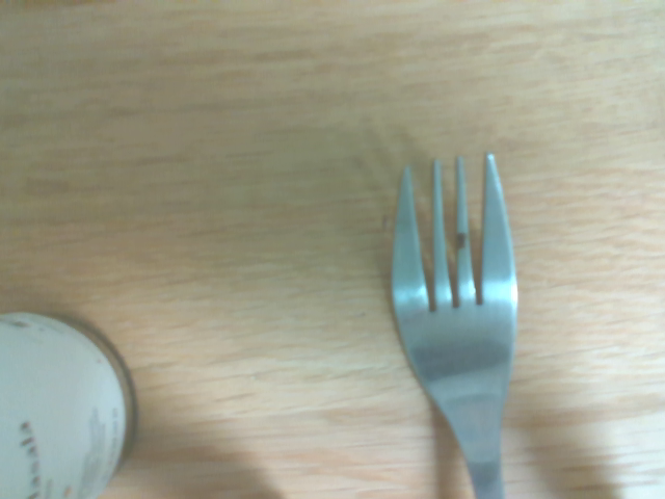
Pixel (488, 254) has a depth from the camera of 0.16 metres.
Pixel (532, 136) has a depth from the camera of 0.16 metres.
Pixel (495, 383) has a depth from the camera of 0.16 metres.
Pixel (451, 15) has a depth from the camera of 0.16 metres.
